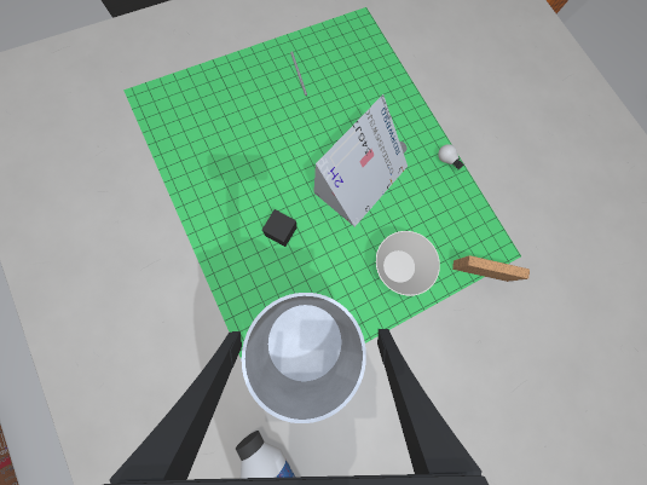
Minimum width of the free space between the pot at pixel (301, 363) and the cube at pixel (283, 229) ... 8 cm
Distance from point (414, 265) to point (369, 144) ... 18 cm
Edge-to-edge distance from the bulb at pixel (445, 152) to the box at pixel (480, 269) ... 14 cm
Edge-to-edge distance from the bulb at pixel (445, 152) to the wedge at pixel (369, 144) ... 5 cm
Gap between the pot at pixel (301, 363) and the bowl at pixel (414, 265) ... 7 cm
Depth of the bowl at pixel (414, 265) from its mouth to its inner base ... 4 cm
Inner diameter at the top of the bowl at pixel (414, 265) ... 8 cm
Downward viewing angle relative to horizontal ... 77 deg
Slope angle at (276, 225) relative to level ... 0 deg
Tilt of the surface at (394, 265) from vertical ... 90 deg
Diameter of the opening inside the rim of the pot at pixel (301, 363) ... 11 cm
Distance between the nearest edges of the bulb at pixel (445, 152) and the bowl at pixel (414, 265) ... 14 cm
